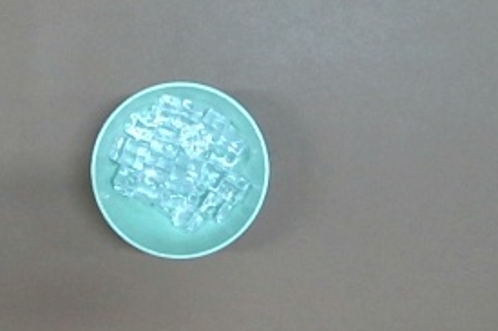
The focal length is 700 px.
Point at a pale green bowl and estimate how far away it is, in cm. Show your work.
Position in the image: (136, 221)
Opposite edges: (91, 170), (268, 170)
Size in the image = 268 - 91 = 177 px
True size ~ 13.7 cm
Depth = focal length * true size / size in the image = 700 * 13.7 / 177 = 54.2 cm
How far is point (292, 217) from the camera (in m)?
0.59
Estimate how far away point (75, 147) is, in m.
0.58
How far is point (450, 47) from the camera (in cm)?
55.8
